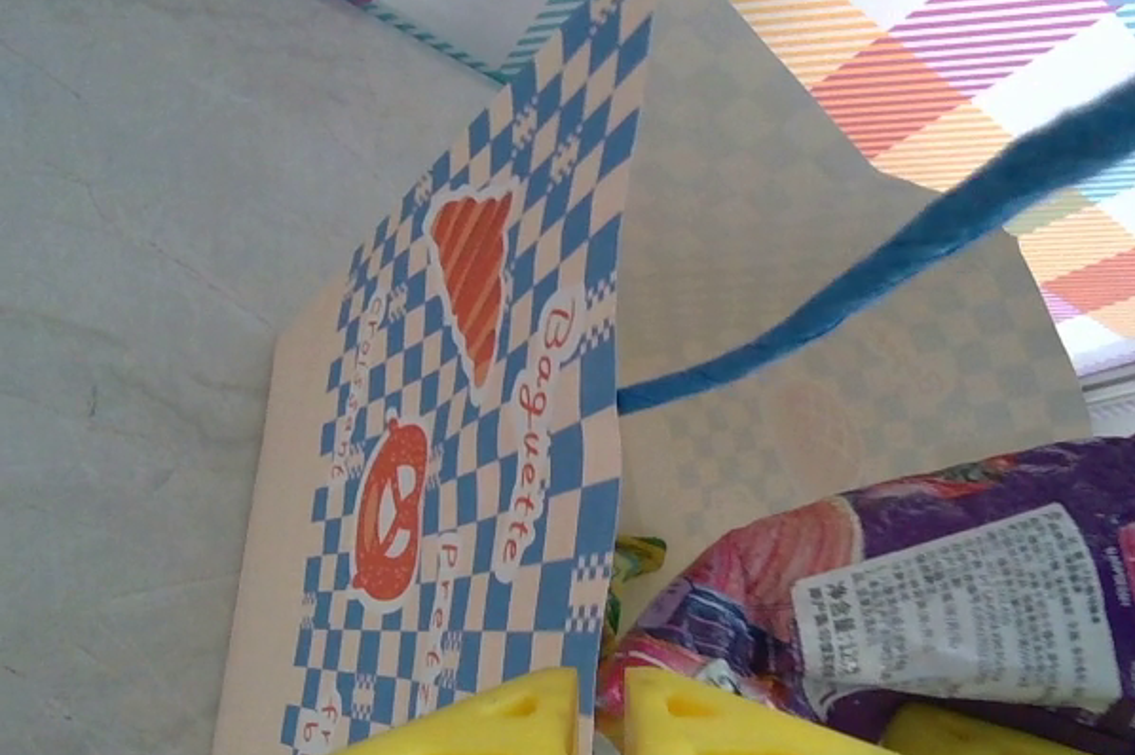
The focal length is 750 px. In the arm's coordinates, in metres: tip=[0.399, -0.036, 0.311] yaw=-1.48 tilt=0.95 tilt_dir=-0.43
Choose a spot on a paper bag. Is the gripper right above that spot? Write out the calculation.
Paper bag: pixel (448, 484)
Where the gripper would land: (210, 688)
Offset right in the picture ~ 0.009 m
Offset up in the picture ~ 0.045 m
Picture right, in the arm's axes = (cos(yaw), sin(yaw)) = (cos(-1.48), sin(-1.48)) = (0.091, -0.996)
Picture up, in the arm's axes = (-sin(yaw), cos(yaw)) = (0.996, 0.091)
Move = offset right * picture right + offset up * picture up = 0.009 * (0.091, -0.996) + 0.045 * (0.996, 0.091) = (0.046, -0.005) m
New position = tip + move = (0.399, -0.036) + (0.046, -0.005) = (0.445, -0.041) m
Length of the move = sqrt(0.046**2 + (-0.005)**2) = 0.046 m
Lined up (within 0.02 m)? 0.046 >= 0.02, so no
